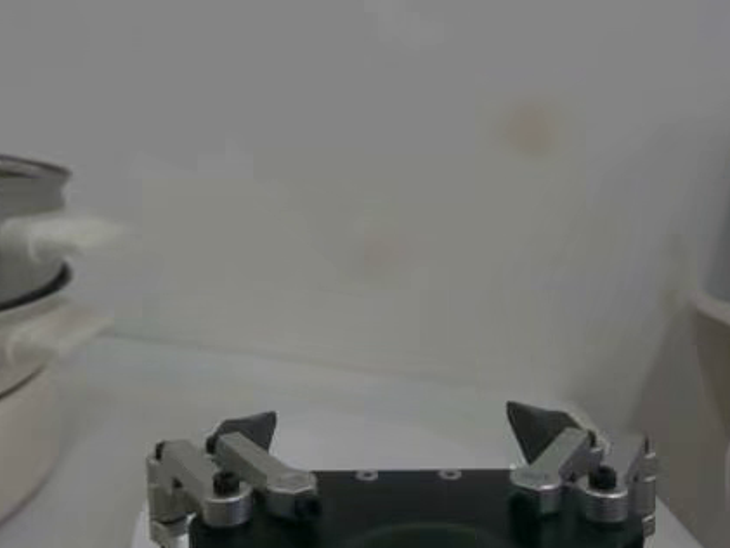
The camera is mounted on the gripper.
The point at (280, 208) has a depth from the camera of 0.67 meters.
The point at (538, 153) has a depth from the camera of 0.66 meters.
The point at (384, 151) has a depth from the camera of 0.66 meters.
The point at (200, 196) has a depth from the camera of 0.67 meters.
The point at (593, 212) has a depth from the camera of 0.68 meters.
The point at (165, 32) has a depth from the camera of 0.64 meters.
